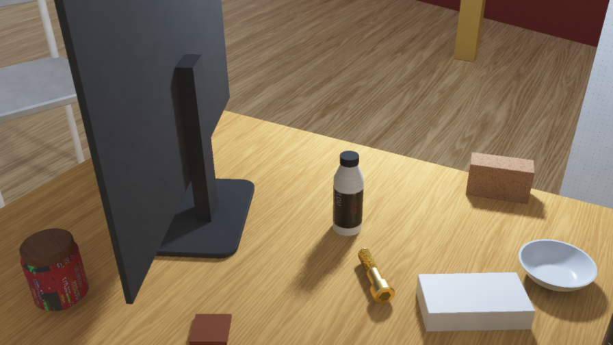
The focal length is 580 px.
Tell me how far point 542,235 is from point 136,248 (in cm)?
63.4

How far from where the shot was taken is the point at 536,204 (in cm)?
100.6

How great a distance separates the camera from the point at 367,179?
1083 millimetres

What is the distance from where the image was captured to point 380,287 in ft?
2.586

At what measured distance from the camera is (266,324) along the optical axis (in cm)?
77.2

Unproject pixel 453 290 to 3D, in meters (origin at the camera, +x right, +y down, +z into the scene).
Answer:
(0.198, 0.159, 0.776)

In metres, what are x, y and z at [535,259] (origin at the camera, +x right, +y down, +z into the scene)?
(0.345, 0.131, 0.866)

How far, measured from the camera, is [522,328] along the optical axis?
75.8 centimetres

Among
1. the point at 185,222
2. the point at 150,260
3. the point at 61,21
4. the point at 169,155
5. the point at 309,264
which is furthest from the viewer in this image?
the point at 185,222

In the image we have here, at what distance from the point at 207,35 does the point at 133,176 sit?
405 millimetres

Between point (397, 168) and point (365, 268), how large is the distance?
0.326 metres

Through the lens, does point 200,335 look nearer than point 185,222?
Yes

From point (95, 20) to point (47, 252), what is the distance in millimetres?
348

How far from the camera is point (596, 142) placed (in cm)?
184.3

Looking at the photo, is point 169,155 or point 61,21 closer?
point 61,21

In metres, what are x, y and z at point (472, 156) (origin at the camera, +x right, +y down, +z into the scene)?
(0.295, -0.029, 1.023)

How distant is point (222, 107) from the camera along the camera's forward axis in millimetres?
1132

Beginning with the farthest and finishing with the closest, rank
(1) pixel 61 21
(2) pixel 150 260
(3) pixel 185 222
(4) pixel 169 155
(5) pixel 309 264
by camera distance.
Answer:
(3) pixel 185 222 → (5) pixel 309 264 → (4) pixel 169 155 → (2) pixel 150 260 → (1) pixel 61 21

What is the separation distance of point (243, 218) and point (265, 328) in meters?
0.243

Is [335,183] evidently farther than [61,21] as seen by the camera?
Yes

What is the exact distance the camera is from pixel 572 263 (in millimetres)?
854

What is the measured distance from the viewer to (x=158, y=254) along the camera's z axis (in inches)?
35.19

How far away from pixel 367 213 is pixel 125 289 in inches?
17.76
